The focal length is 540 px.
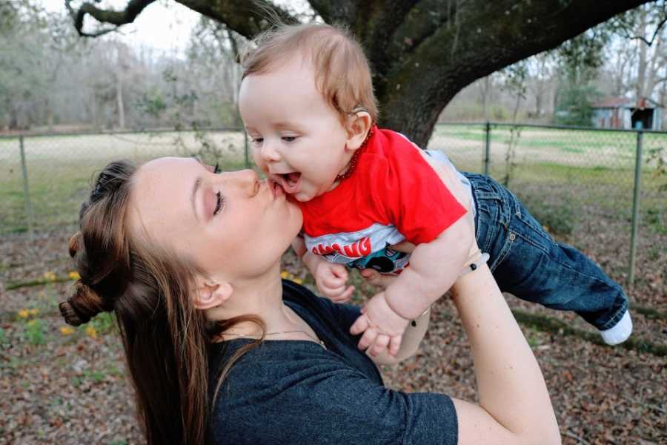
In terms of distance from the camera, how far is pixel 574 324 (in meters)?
4.94

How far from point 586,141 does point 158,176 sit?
7075 mm

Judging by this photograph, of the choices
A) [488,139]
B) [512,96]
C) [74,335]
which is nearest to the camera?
[74,335]

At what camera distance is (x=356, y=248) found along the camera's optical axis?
58.2 inches

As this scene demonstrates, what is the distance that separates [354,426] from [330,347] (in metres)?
0.42

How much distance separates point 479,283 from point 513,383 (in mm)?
248

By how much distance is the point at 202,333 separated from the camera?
4.58ft

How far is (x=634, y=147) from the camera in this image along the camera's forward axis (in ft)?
21.5

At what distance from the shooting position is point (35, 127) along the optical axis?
23984mm

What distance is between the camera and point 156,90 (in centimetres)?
972

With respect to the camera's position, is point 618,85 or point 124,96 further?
point 124,96

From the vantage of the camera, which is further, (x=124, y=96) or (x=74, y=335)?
(x=124, y=96)

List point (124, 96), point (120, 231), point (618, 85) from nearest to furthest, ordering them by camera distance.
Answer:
point (120, 231) → point (618, 85) → point (124, 96)

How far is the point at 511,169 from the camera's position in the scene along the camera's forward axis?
806cm

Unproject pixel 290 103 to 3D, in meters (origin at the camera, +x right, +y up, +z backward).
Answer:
(-0.10, 0.28, -1.30)

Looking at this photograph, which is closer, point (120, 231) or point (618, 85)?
point (120, 231)

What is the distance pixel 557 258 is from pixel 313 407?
101 cm

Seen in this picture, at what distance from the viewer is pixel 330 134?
135cm

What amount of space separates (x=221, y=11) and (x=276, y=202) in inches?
155

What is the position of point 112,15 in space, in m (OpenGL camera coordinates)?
(-2.28, 2.12, -5.60)

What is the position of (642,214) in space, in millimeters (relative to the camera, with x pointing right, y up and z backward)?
(4261, 107, -7512)

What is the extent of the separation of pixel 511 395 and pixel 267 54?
100 cm

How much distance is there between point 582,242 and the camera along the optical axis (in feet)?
23.5
